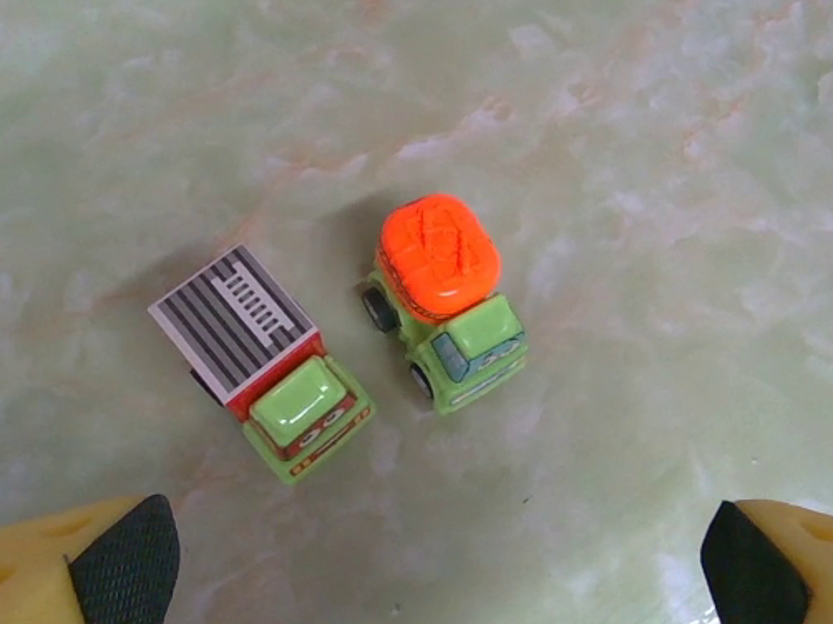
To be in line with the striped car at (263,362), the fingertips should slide 4.0 cm left.
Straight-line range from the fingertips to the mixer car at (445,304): 6.5 cm.
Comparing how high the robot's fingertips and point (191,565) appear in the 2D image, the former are higher.
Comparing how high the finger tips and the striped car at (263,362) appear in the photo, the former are lower.
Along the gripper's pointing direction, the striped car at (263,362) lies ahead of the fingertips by 4.6 cm.
